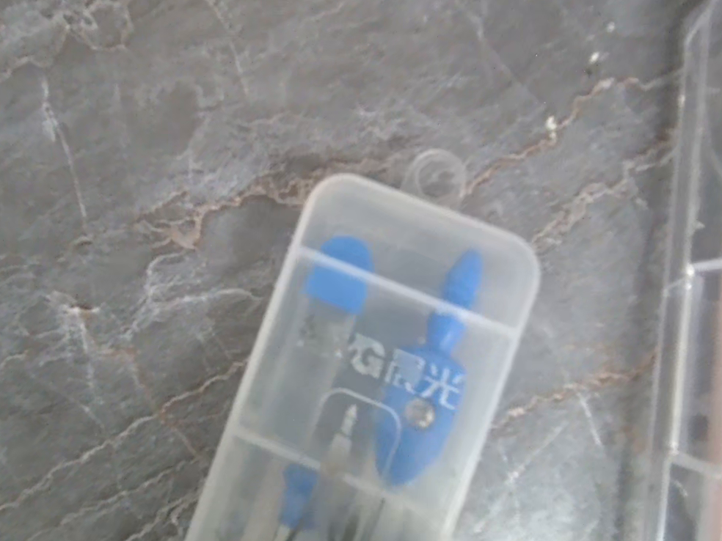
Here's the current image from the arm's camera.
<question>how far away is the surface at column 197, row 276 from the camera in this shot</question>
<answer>9.5 cm</answer>
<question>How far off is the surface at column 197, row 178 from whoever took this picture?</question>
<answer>9.7 cm</answer>
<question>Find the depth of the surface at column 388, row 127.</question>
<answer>10.4 cm</answer>
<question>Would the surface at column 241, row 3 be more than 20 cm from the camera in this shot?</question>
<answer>nope</answer>
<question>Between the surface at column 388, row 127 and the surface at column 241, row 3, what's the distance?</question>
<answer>3.8 cm</answer>
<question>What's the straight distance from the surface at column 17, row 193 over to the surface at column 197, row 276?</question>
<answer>4.1 cm</answer>
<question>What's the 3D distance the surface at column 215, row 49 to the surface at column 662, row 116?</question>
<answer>8.9 cm</answer>
